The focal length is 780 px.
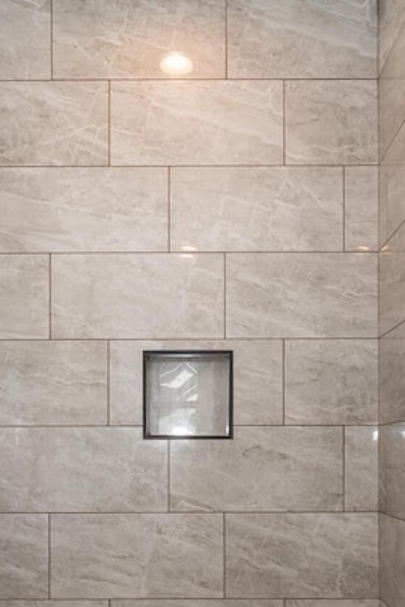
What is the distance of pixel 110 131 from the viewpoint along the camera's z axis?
102 inches

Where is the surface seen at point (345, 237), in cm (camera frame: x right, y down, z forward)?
(45, -19, 257)

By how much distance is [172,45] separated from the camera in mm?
2652

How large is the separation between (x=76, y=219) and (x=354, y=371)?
1.00 meters

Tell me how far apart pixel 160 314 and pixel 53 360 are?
37 centimetres

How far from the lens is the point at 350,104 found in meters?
2.66

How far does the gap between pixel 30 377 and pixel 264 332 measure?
75 centimetres

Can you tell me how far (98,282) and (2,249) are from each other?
32cm

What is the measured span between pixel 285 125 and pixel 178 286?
1.99 ft

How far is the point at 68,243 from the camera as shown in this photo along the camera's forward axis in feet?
8.28

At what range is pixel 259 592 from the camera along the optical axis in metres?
2.35

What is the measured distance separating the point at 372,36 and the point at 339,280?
774 millimetres

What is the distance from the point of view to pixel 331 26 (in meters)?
2.70

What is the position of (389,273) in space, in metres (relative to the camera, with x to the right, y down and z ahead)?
(0.55, -0.08, 2.40)

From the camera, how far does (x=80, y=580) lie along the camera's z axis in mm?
2333

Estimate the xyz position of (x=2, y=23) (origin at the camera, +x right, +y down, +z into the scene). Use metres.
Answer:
(-0.64, -0.86, 2.66)

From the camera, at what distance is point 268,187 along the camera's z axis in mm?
2579

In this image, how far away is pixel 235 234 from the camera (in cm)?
255
